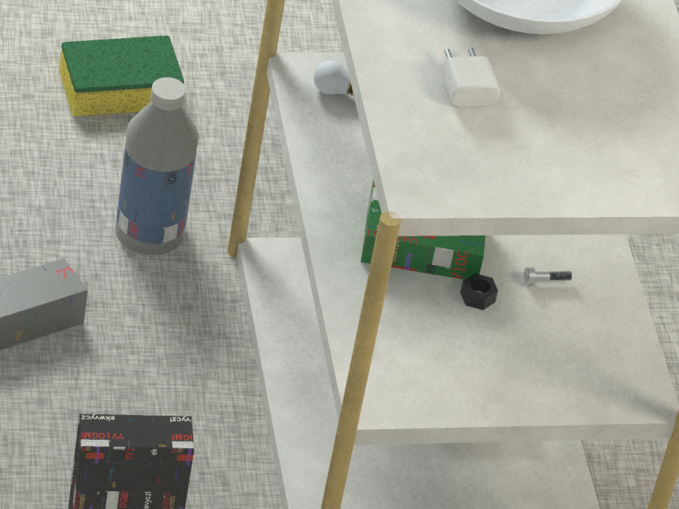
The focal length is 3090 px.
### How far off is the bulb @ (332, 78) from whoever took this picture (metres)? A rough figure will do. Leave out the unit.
2.6

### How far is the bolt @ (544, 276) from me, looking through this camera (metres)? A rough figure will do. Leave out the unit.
2.5

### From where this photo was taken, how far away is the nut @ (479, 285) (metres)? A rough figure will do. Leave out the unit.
2.5

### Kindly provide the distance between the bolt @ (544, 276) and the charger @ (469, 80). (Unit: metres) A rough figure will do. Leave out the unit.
0.3

